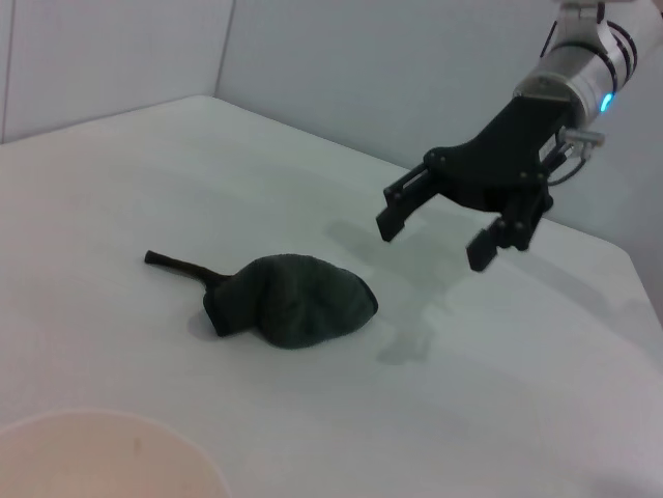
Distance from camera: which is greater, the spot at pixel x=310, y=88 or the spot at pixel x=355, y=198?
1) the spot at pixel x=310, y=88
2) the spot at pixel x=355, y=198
1

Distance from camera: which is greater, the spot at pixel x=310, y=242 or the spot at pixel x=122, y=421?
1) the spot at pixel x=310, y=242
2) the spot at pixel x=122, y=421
1

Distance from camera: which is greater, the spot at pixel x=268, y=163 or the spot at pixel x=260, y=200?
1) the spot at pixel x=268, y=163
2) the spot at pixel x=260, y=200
1

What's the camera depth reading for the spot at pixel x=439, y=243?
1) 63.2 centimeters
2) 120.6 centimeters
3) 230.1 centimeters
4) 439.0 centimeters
1

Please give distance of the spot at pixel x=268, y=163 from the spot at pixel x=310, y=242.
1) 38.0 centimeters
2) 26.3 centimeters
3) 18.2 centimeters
3

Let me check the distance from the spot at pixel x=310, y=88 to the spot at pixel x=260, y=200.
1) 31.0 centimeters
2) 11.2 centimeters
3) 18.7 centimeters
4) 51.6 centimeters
1

